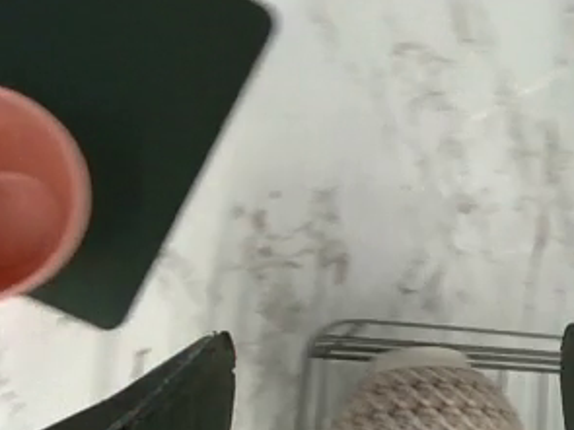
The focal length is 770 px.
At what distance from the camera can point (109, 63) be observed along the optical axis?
456 millimetres

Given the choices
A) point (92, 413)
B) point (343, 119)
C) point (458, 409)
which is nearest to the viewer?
point (92, 413)

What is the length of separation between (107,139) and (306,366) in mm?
174

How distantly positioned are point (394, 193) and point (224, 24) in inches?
5.73

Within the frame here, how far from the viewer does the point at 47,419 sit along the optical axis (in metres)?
0.428

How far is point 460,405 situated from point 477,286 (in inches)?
5.95

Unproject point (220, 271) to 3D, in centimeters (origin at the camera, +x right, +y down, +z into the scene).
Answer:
(-3.7, 3.4, 45.8)

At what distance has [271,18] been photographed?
0.481 metres

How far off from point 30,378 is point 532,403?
1.017ft

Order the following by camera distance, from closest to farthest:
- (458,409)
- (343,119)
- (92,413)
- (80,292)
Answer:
(92,413)
(458,409)
(80,292)
(343,119)

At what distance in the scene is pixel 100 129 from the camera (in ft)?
1.478

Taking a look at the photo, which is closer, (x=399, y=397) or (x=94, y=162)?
(x=399, y=397)

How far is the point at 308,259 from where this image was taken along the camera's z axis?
0.470 m

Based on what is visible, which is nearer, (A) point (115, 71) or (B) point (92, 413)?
(B) point (92, 413)

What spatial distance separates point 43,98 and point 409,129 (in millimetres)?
217

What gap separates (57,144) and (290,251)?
18.1 cm

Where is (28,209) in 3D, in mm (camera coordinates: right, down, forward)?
(-136, -2, 432)

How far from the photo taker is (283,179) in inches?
18.61

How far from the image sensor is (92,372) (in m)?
0.435

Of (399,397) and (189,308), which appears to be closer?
(399,397)

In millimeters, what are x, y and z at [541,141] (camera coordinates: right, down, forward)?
(178, -52, 517)

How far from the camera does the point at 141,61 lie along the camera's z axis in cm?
46.0

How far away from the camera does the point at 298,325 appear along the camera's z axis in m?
0.464
